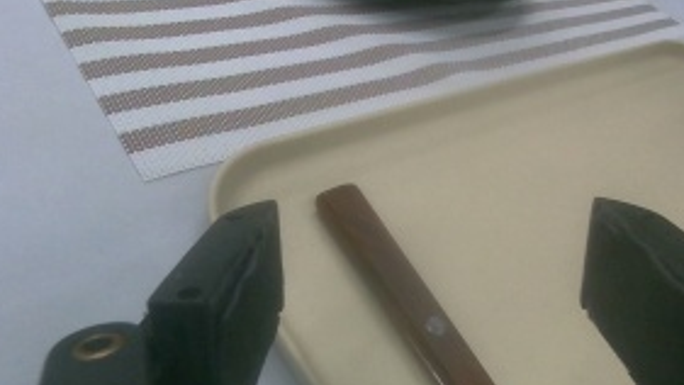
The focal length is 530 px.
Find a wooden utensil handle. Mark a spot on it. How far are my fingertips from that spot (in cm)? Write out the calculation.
Where the fingertips would meet: pixel (427, 240), depth ≈ 11.4 cm
Wooden utensil handle: pixel (419, 317), depth ≈ 16.5 cm
Ahead = object depth − fingertip depth = 16.5 − 11.4 = 5.1 cm
Right of the fingertips ≈ 0.2 cm
Down from the fingertips ≈ 2.8 cm
Distance = √(ahead² + right² + down²) = √(5.1² + 0.2² + 2.8²) = 5.8 cm
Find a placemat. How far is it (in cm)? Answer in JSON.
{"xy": [237, 47], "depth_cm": 25.1}
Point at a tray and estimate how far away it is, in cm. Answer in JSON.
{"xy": [638, 125], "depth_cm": 30.1}
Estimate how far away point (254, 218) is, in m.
0.095
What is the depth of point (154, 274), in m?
0.160
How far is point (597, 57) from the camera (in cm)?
32.2
